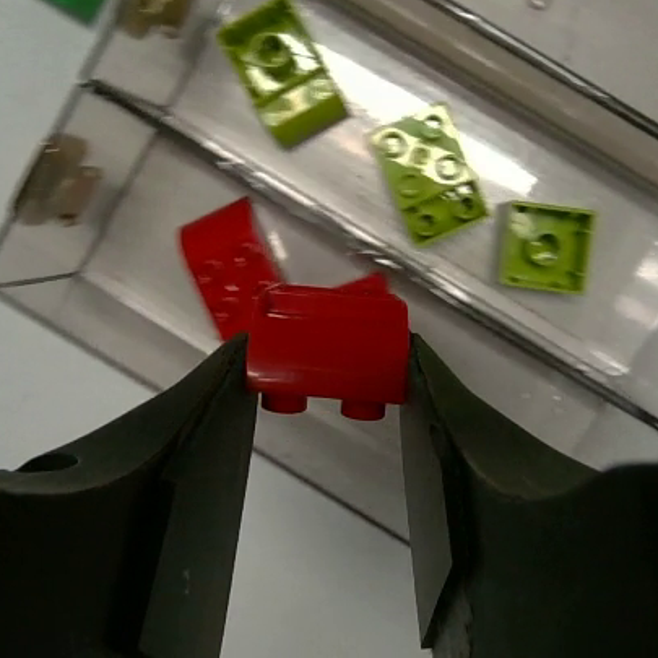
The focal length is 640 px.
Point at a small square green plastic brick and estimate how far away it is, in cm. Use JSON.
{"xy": [270, 49], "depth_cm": 24.5}
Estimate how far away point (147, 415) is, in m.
0.095
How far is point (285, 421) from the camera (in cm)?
27.5
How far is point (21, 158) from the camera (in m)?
0.274
